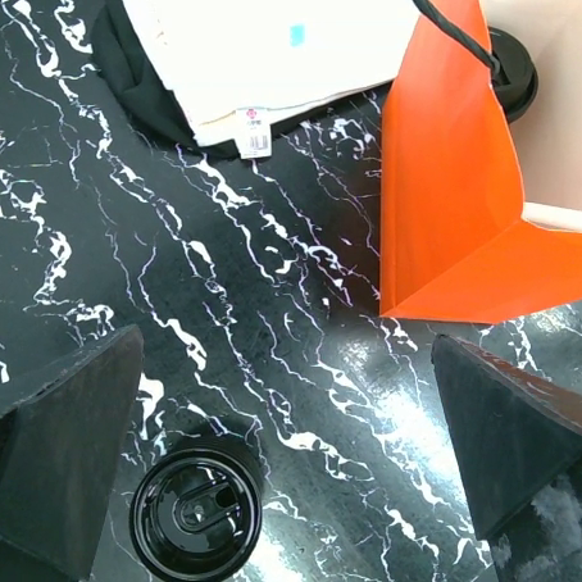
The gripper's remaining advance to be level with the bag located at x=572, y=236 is 6.0 centimetres.
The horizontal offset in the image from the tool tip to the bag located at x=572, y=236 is 11.2 centimetres right.
